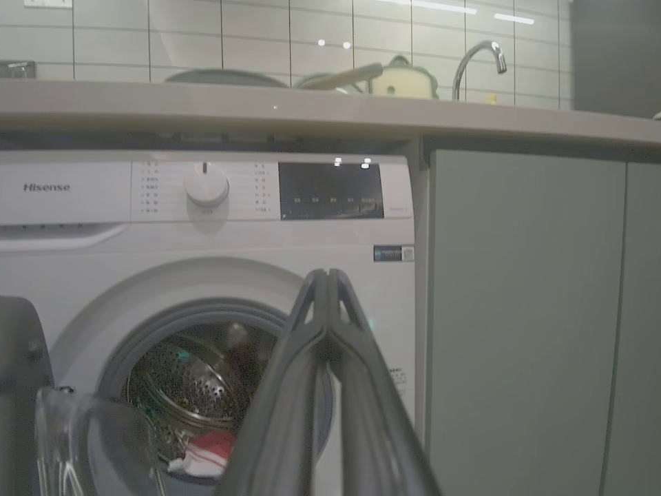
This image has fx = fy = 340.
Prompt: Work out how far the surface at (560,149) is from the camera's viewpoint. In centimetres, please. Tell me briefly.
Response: The camera sees the surface at (560,149) at a depth of 60.3 cm.

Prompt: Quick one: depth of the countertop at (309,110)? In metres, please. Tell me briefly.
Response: The distance from the camera to the countertop at (309,110) is 0.501 m.

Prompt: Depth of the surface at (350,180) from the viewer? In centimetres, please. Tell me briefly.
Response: The surface at (350,180) sits 51.9 cm from the camera.

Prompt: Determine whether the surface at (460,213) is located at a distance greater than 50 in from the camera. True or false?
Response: False

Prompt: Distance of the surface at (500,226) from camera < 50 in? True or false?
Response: True

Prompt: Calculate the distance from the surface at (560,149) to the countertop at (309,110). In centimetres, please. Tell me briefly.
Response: Straight-line distance, the surface at (560,149) to the countertop at (309,110): 46.0 cm.

